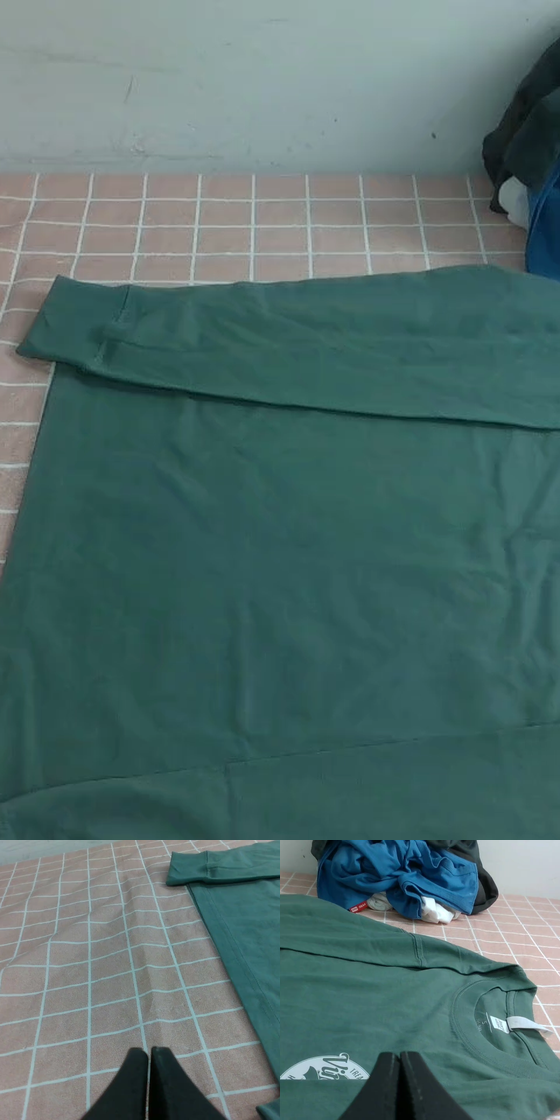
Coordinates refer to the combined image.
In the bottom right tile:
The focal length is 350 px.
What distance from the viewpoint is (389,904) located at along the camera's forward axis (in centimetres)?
61.0

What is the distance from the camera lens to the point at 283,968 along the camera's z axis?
16.26 inches

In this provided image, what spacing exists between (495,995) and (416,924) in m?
0.205

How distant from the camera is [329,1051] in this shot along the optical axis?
319 millimetres

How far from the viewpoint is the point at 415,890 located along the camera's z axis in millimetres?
572

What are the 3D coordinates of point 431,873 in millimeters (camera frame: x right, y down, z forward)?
(18, -177, 592)

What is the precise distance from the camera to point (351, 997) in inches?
15.41

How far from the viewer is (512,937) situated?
597 millimetres

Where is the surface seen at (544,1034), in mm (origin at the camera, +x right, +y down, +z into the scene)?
(134, 59, 396)

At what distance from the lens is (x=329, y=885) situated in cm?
57.8

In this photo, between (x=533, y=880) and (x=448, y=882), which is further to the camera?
(x=533, y=880)

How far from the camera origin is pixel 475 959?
18.88 inches

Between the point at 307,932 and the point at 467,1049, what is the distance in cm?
27.6

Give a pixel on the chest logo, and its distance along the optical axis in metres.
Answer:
(323,1070), 0.299 metres

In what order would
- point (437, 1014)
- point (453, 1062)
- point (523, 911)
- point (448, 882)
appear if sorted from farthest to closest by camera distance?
1. point (523, 911)
2. point (448, 882)
3. point (437, 1014)
4. point (453, 1062)

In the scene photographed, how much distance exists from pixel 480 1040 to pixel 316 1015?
170 mm

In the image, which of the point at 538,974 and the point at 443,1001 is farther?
the point at 538,974

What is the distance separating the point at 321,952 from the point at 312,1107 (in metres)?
0.238
